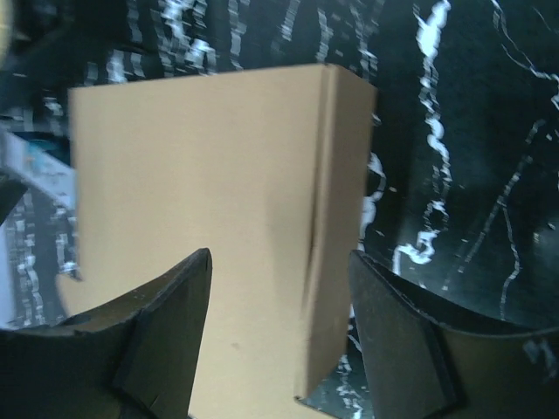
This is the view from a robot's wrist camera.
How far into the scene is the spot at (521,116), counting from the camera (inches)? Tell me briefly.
The spot at (521,116) is at a depth of 6.8 inches.
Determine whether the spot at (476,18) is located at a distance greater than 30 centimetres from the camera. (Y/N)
N.
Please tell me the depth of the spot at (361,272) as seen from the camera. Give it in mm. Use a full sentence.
Seen from the camera, the spot at (361,272) lies at a depth of 124 millimetres.
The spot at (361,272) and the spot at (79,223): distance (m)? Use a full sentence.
The segment joining the spot at (361,272) and the spot at (79,223) has a length of 0.298 metres.
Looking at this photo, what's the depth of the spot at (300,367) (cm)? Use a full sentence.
The spot at (300,367) has a depth from the camera of 18.9 centimetres.
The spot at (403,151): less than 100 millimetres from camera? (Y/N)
N.
